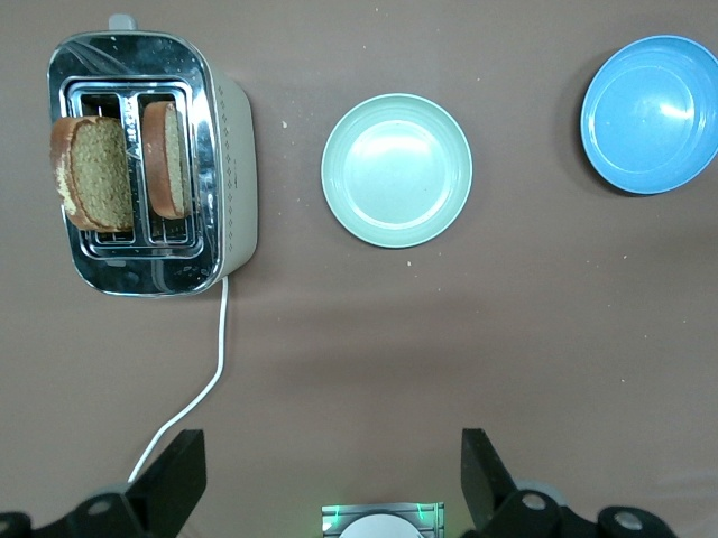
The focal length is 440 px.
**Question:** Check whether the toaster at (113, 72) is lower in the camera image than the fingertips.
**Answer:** No

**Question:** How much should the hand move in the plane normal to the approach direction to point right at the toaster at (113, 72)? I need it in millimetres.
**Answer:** left: 216, up: 224

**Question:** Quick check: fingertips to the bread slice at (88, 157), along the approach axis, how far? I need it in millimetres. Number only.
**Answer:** 231

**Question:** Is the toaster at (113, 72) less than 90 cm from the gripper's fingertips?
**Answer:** Yes

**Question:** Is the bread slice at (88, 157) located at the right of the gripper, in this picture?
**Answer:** No

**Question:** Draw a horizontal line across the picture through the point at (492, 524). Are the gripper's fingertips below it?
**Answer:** No

